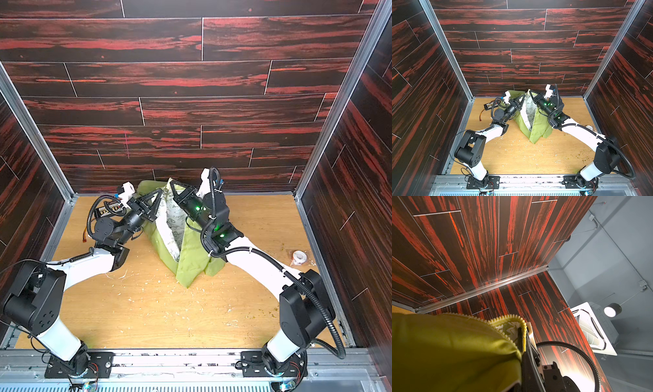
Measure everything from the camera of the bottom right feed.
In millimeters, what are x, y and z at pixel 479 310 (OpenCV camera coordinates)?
(-288, 103, 722)

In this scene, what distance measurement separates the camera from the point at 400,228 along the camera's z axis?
0.270m

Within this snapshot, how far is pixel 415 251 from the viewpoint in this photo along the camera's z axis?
0.335 meters

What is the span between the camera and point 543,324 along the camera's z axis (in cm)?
78.5

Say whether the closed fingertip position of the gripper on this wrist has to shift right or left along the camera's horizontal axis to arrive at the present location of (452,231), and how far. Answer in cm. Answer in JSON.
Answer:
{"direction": "left", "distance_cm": 21.2}

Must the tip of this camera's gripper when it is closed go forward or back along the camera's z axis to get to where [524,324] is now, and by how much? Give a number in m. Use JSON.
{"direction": "forward", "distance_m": 0.025}

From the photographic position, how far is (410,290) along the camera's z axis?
1.567 feet

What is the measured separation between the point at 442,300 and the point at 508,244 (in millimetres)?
527

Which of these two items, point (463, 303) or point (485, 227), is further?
point (463, 303)

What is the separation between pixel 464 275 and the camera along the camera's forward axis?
1.811 ft

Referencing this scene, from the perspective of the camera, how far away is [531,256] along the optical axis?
686mm

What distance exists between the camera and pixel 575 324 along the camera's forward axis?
84.1 centimetres

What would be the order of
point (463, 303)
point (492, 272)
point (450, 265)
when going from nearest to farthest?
1. point (450, 265)
2. point (492, 272)
3. point (463, 303)

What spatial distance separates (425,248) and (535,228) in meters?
0.414

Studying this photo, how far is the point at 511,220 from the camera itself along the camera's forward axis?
1.297 ft

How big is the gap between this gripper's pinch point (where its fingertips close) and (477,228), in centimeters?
39.6

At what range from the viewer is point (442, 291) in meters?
0.598

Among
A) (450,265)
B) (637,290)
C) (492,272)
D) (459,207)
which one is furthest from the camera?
(637,290)

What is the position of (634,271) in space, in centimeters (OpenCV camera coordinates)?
(201.7, -38.2, 204.3)

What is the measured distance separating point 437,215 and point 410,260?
0.619 ft

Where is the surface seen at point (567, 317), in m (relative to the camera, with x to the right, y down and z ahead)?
(0.343, 0.169, 0.846)

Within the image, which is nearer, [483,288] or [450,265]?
[450,265]

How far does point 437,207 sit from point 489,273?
1.284 ft

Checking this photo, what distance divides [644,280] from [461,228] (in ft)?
9.187

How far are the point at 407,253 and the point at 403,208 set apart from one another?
139 mm

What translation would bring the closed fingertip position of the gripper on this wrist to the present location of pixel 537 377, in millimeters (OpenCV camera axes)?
(13, -4, -25)

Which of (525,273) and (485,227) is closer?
(485,227)
